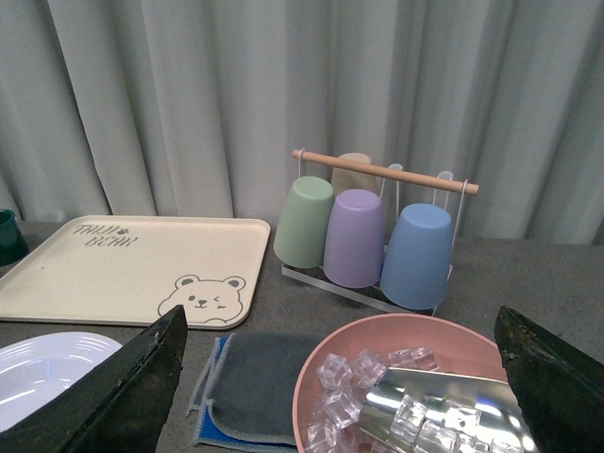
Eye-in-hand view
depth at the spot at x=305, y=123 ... 23.2 inches
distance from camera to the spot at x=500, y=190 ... 25.9 inches
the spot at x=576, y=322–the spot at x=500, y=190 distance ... 10.0 inches
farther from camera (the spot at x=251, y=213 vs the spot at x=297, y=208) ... the spot at x=251, y=213
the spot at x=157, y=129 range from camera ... 24.5 inches
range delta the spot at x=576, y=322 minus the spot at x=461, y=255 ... -5.4 inches
